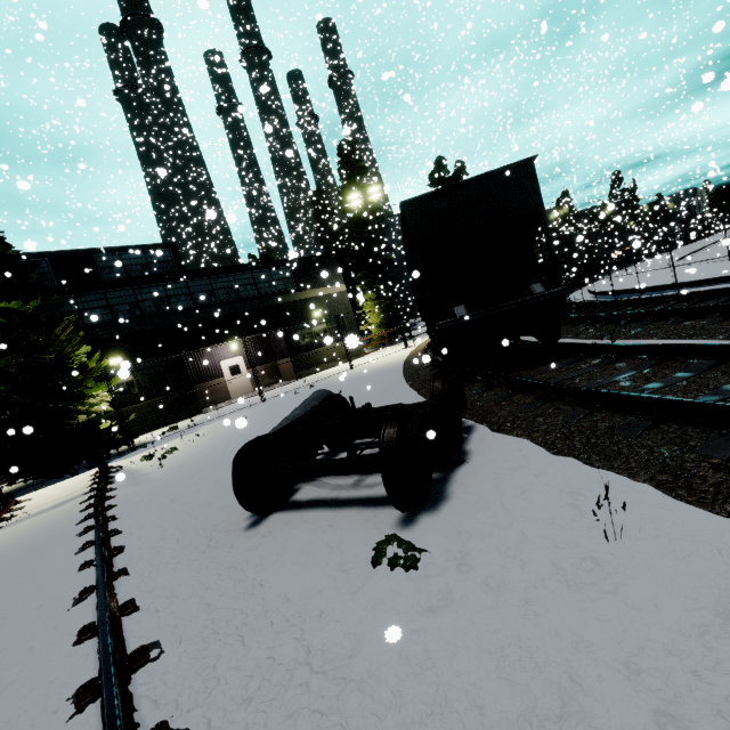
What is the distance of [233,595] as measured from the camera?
3186mm

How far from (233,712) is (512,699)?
59.9 inches

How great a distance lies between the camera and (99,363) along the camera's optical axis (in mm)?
13656

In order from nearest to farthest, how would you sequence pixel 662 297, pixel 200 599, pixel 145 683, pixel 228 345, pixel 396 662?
pixel 396 662
pixel 145 683
pixel 200 599
pixel 662 297
pixel 228 345

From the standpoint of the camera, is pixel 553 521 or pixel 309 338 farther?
pixel 309 338

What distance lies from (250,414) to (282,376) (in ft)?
35.9

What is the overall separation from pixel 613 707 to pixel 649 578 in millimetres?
879

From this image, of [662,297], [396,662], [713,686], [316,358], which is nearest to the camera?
[713,686]

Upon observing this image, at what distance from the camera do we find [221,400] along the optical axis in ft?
74.2

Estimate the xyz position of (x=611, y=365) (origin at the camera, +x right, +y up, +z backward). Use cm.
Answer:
(435, -1, -643)

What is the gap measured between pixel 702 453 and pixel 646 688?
2.30 m

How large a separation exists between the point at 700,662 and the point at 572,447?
251 centimetres

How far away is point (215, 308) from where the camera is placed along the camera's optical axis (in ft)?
68.7

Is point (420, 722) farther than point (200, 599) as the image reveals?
No

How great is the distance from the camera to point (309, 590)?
3025 millimetres

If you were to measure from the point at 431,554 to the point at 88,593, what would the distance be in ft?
11.5

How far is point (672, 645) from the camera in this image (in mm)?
1832

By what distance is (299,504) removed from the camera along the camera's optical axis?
4.75 m

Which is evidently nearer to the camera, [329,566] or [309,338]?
[329,566]

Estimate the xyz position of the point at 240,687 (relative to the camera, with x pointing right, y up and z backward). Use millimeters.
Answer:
(-755, -1947, -2205)

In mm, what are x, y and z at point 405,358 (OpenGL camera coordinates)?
(1981, 307, -17859)

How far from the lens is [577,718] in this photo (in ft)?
5.39

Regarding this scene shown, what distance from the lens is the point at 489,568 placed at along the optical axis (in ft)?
8.81
